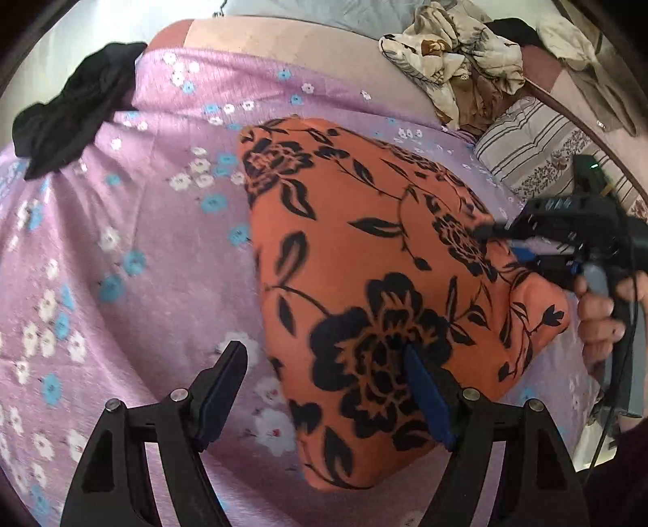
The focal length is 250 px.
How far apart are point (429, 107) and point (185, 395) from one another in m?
0.674

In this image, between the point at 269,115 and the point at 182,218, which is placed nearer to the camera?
the point at 182,218

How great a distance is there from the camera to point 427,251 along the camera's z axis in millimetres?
142

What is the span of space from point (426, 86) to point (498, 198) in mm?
308

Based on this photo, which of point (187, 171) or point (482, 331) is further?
point (187, 171)

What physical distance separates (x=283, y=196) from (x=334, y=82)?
0.390 meters

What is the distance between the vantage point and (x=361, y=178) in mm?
157

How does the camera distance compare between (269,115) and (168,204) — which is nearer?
(168,204)

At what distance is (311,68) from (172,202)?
37.2 centimetres

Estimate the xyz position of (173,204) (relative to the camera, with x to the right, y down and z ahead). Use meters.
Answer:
(-0.131, -0.065, 0.182)

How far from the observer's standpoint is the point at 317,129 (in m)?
0.189

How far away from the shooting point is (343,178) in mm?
151

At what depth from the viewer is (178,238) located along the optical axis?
16.5 centimetres

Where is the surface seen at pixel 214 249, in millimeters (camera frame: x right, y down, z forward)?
(-79, -21, 168)

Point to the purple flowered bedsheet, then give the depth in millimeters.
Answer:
(142,243), 153 millimeters

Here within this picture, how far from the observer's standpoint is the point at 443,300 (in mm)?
128

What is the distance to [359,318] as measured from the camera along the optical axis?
0.106 meters

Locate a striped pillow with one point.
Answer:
(527,150)

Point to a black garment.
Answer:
(73, 110)

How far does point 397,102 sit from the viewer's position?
0.428 m
